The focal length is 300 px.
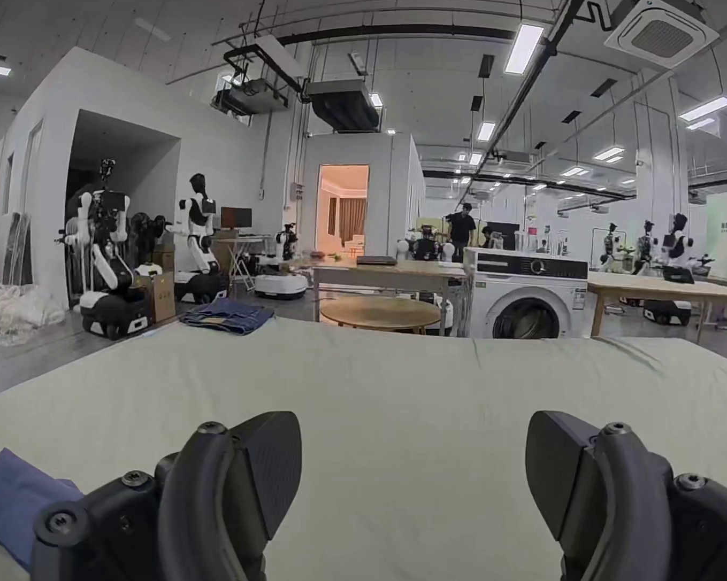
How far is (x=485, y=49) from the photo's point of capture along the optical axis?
480.7 centimetres

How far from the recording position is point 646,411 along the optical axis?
407 millimetres

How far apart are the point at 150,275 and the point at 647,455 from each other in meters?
3.343

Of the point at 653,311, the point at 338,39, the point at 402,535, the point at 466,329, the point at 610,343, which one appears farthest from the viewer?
the point at 338,39

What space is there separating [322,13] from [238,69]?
5.509 ft

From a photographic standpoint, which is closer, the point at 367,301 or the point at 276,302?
the point at 367,301

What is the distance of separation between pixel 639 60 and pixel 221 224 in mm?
8917

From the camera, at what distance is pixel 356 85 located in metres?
4.459

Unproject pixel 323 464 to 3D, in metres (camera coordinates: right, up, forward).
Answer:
(-0.062, -0.244, 0.388)

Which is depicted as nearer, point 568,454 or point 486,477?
point 568,454

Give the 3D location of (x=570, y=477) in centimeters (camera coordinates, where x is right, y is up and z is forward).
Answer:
(6.8, -6.7, 7.6)

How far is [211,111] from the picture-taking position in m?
4.403

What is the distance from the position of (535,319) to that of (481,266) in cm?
41.2

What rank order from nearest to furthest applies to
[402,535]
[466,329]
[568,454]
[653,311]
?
1. [568,454]
2. [402,535]
3. [466,329]
4. [653,311]

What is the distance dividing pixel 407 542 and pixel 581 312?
141.8cm

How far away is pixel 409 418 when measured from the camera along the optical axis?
20.09 inches

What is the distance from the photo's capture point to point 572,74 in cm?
473.7

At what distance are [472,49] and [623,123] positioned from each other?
14.158 ft

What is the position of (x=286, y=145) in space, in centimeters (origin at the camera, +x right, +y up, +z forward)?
(-164.9, 292.4, 568.1)

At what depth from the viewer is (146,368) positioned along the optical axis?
591mm

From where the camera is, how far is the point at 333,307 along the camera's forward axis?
1911 mm

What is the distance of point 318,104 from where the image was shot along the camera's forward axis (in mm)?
4861
